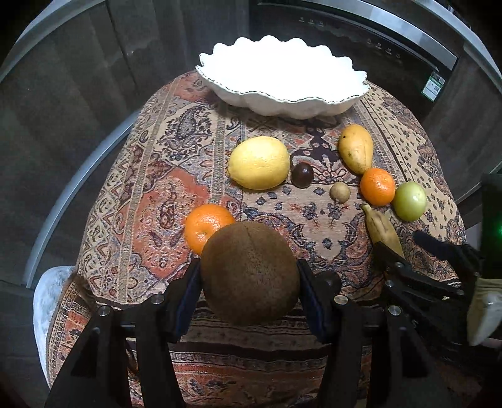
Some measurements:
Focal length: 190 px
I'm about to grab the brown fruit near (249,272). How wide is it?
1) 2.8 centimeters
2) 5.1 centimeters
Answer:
2
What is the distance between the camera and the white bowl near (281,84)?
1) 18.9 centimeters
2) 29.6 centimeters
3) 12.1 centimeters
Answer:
2
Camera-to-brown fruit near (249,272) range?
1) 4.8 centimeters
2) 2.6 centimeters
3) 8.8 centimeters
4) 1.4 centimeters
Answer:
3
